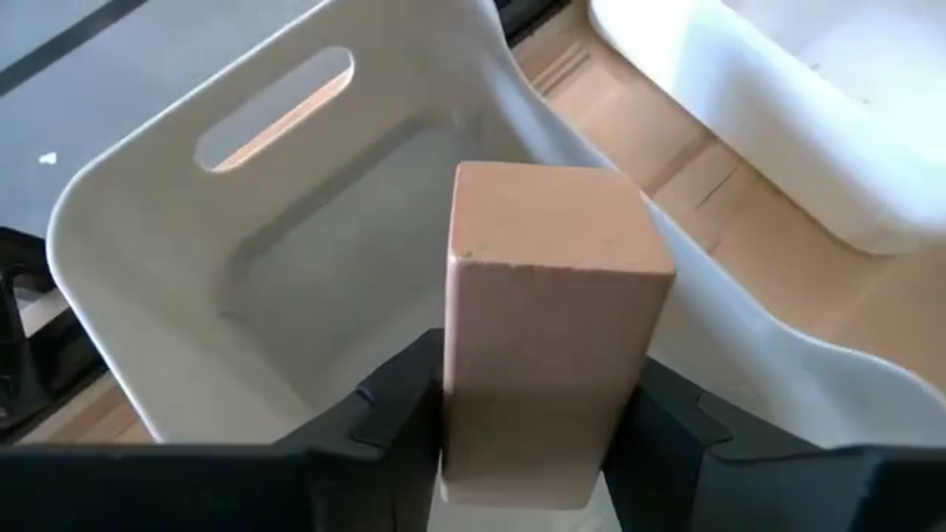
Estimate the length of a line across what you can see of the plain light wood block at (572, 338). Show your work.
True span ≈ 3.0 cm
Edges: (445, 331), (647, 343)
Span in pixels = √((647 - 445)² + (343 - 331)²) = 202 px
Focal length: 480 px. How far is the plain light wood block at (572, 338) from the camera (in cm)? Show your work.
Distance from the camera = focal length × true span / span in pixels = 480 × 3.0 / 202 = 7.1 cm
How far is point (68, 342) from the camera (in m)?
0.178
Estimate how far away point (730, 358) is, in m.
0.167
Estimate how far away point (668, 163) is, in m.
0.209
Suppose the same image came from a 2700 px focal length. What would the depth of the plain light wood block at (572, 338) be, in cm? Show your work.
Distance from the camera = focal length × true span / span in pixels = 2700 × 3.0 / 202 = 40.1 cm
